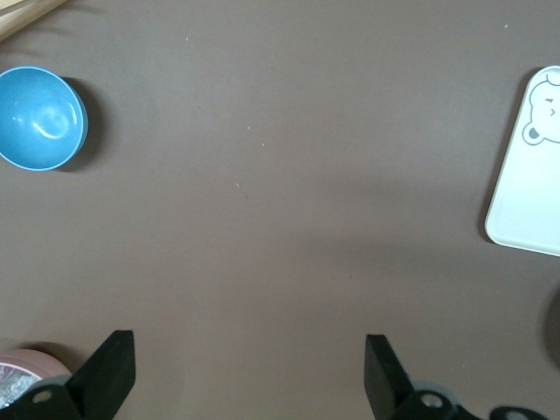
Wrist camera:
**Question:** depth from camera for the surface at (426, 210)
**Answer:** 59.8cm, roughly.

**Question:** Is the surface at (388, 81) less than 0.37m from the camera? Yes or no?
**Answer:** no

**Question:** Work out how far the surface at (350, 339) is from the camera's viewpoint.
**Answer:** Roughly 63.5cm from the viewpoint.

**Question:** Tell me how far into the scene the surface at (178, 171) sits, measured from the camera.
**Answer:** The camera is 57.9cm from the surface at (178, 171).

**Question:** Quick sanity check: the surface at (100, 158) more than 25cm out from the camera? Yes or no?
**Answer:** yes

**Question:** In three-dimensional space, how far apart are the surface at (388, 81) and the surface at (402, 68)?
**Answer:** About 2.7cm.

